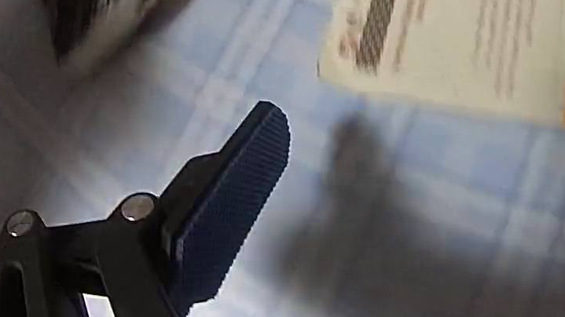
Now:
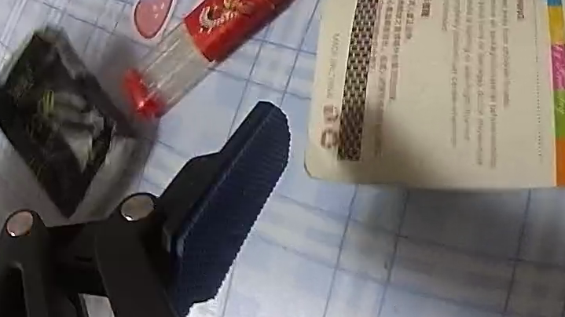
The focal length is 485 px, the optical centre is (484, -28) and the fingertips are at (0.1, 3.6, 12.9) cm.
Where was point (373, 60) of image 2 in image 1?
out of view
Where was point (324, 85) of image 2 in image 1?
out of view
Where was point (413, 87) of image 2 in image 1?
[441, 9]
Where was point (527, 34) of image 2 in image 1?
out of view
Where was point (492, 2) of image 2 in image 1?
out of view
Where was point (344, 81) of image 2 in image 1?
out of view
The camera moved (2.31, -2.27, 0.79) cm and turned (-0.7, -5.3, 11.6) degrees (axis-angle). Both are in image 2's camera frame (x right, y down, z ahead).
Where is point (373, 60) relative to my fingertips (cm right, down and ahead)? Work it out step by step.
Same point in image 1: out of view, so can't triangulate
Depth: about 14.0 cm
Right of the camera = (x - centre x) * depth / focal length = (373 - 484) * 14.0 / 485 = -3.2 cm
Down from the camera = (y - centre y) * depth / focal length = (60 - (-28)) * 14.0 / 485 = 2.5 cm
Offset = (right, down, depth) - fingertips = (-3.2, 2.5, 14.0) - (0.1, 3.6, 12.9) = (-3.3, -1.1, 1.1) cm
Would the fingertips close on that exact spot? maybe
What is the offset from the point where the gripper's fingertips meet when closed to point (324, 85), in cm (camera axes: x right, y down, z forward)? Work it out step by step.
Same point in image 1: out of view, so can't triangulate
Depth: about 13.8 cm
Right of the camera: about -4.8 cm
Down from the camera: about 3.4 cm
Offset = (right, down, depth) - fingertips = (-4.8, 3.4, 13.8) - (0.1, 3.6, 12.9) = (-4.9, -0.2, 0.9) cm
Would the fingertips close on that exact spot? maybe
